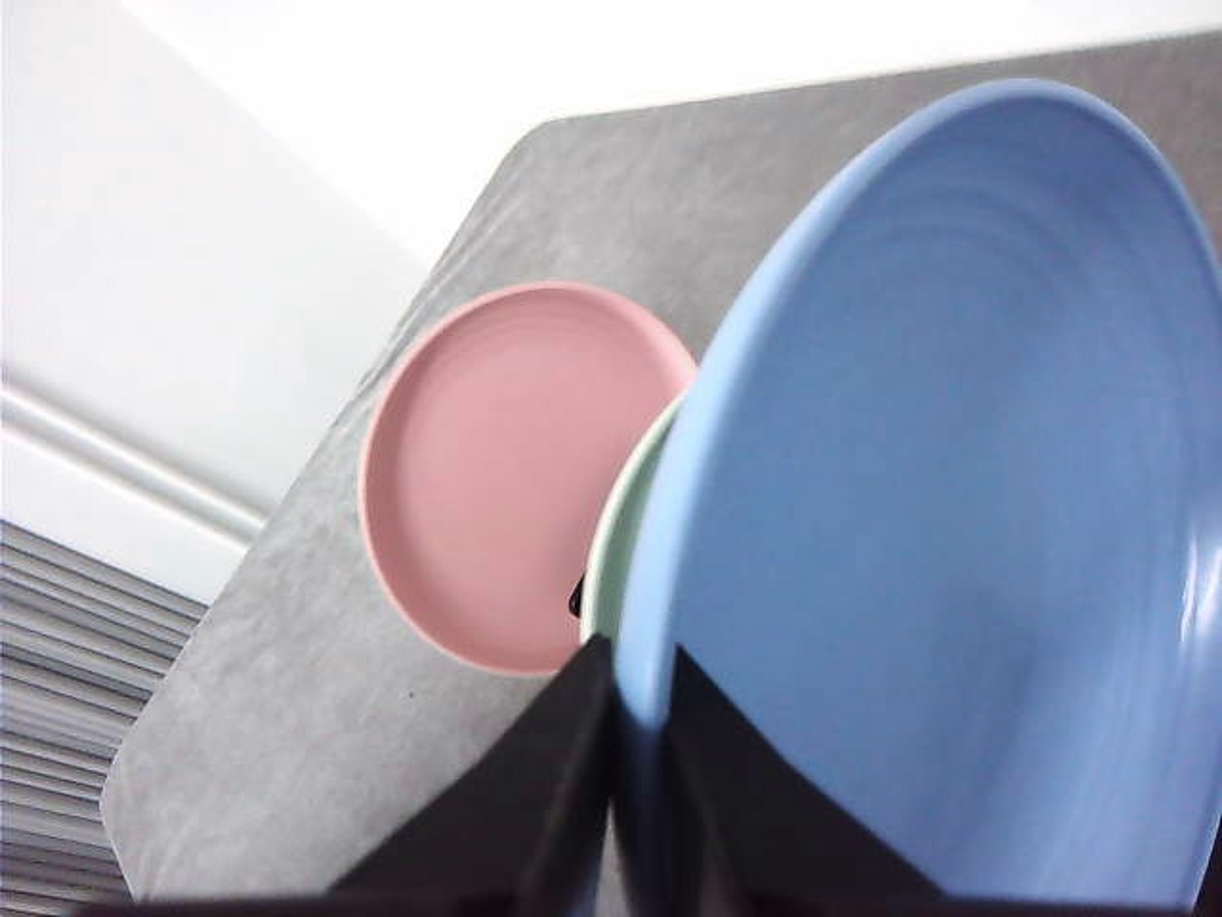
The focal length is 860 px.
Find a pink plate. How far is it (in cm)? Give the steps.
Pixel: (510, 415)
Opposite edges: (429, 637), (580, 286)
Size in the image = sqrt((580 - 429)^2 + (637 - 286)^2) = 382 px
Physical size: about 18.5 cm
Depth = focal length * physical size / size in the image = 860 * 18.5 / 382 = 41.6 cm
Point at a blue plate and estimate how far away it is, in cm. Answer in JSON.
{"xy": [930, 533], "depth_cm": 15.1}
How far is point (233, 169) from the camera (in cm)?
137.2
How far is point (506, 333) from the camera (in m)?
0.423
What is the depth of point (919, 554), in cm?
14.9
